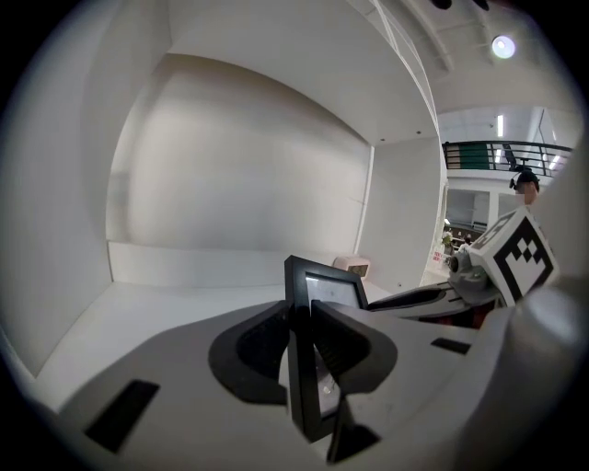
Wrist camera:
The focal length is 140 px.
Estimate, in the real 3D scene, the distance from the surface at column 238, row 166 to the surface at column 282, row 223. 0.177 metres.
Using depth, how far is the surface at column 337, row 205 from the surface at column 411, row 312? 0.383 metres.
How far from the camera would you say the surface at column 306, row 206 is? 0.390 metres.
Which is further off, the surface at column 271, row 269 or the surface at column 282, row 223? The surface at column 282, row 223.
When you look at this picture and think about how far things are from the camera, which would you say is nearer, the surface at column 411, row 312 or the surface at column 235, row 201? The surface at column 411, row 312.
